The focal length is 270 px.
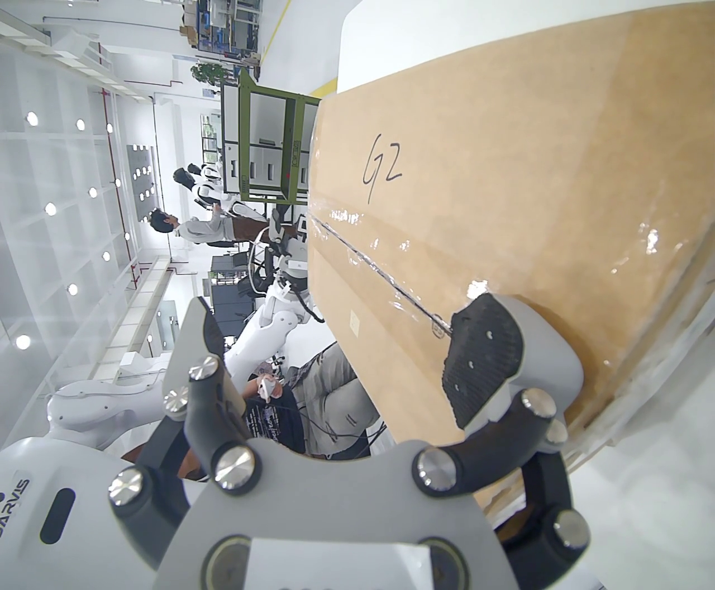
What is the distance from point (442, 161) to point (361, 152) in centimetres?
8.9

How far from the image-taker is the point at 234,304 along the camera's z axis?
530.1 cm

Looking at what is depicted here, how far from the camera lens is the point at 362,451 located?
100.1 centimetres

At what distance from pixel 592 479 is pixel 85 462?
24.63 inches

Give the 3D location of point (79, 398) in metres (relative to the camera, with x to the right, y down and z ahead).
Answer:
(-0.511, 0.213, 0.470)

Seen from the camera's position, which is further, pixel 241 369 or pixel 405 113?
pixel 241 369

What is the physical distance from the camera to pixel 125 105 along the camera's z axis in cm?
497.2

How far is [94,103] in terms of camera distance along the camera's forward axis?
477.3 centimetres

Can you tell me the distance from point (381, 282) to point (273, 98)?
1877mm

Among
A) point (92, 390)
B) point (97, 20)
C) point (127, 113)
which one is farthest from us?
point (127, 113)

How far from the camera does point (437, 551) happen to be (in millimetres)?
43

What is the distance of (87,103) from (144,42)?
173.7 cm

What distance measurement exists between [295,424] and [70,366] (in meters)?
5.409

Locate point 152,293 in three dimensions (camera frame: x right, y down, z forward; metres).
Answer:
(-4.115, 0.154, 5.456)

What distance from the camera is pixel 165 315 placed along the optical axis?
5.415m

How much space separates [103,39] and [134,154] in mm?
1972

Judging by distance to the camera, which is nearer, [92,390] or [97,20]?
[92,390]

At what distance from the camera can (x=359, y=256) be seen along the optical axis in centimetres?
21.2

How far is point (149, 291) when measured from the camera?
215.18 inches

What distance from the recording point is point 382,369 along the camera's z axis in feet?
0.656

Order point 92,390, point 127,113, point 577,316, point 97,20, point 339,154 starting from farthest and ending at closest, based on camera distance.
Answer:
point 127,113 → point 97,20 → point 92,390 → point 339,154 → point 577,316

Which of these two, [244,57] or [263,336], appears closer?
[263,336]

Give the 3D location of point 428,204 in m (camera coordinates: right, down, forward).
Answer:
(0.041, -0.042, 0.136)
